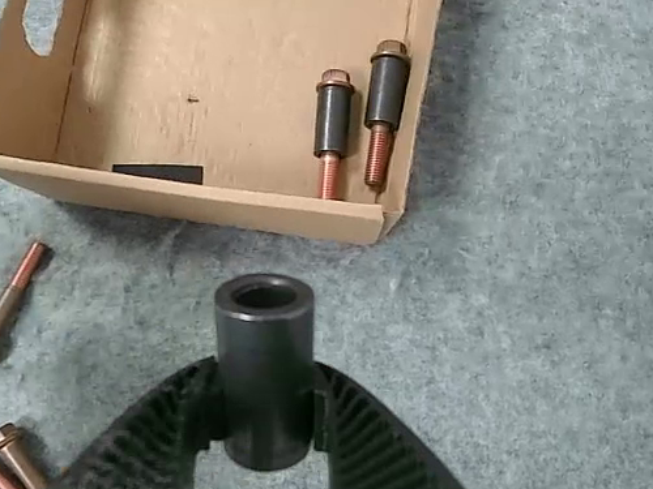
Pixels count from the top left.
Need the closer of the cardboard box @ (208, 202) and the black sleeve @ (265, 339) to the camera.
the black sleeve

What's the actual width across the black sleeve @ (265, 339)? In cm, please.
about 2.0 centimeters

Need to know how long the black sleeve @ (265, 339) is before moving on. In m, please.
about 0.045 meters

